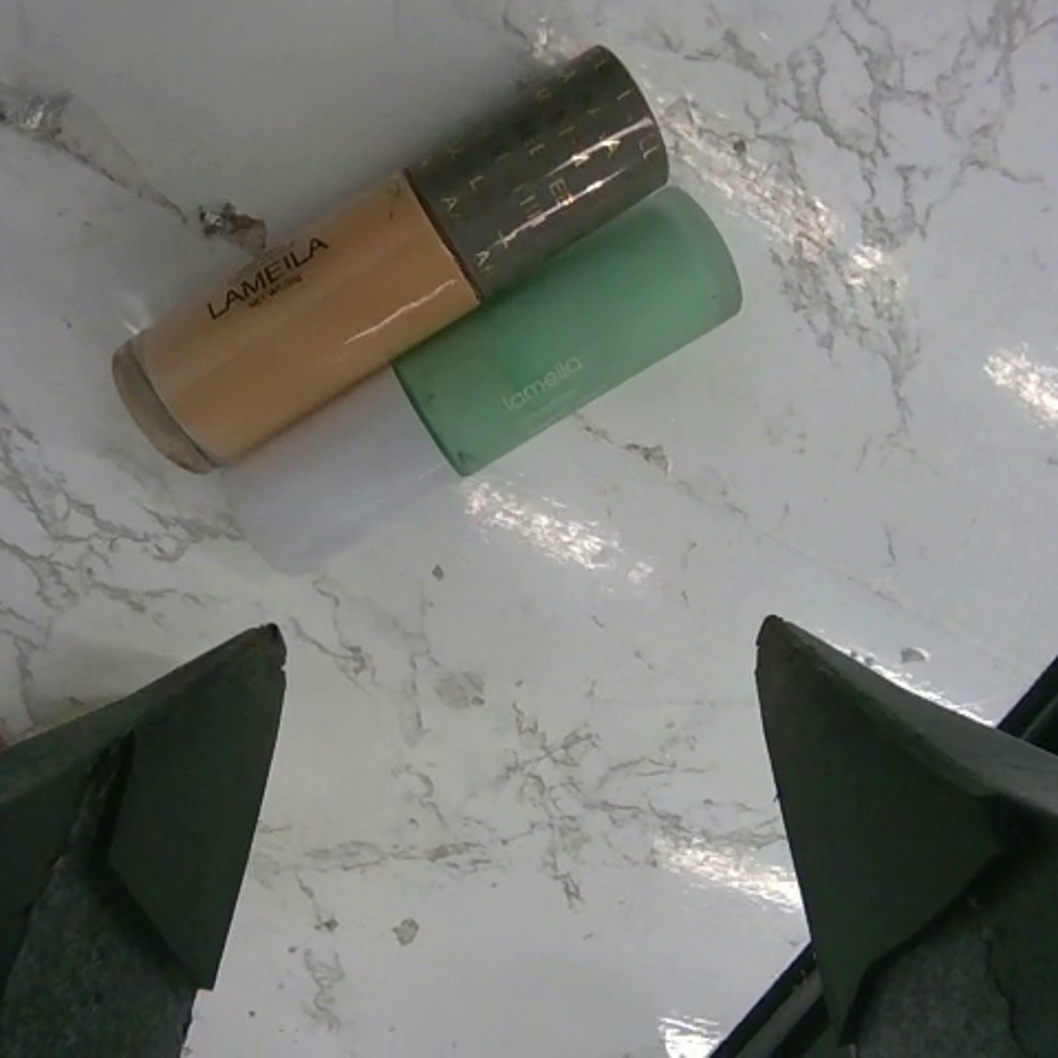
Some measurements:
I'd like to know the width of the mint-green tube.
28 mm

Measure longest side of the mint-green tube.
71 mm

How far does the marble near 953,408 sit from the mint-green tube near 635,292?
109 mm

Estimate the distance from the camera to the marble.
231 mm

Depth reading at the mint-green tube?
175 mm

